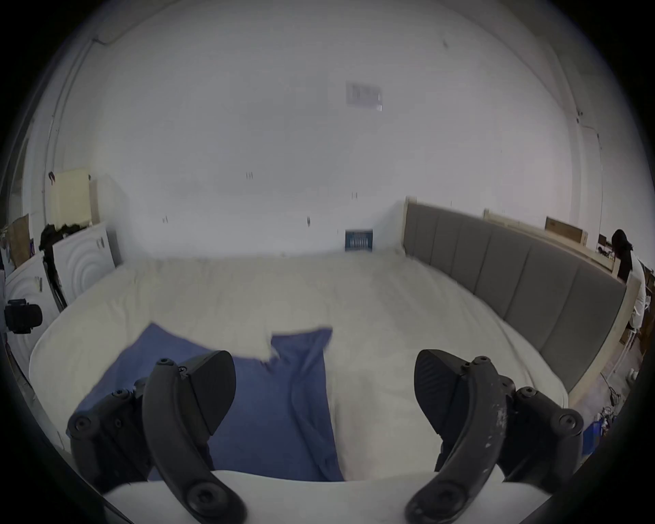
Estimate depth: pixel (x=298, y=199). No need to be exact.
42 inches
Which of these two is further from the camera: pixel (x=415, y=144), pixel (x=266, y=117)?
Pixel (x=415, y=144)
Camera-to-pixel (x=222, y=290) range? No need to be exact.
27 inches
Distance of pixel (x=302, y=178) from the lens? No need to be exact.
41 inches
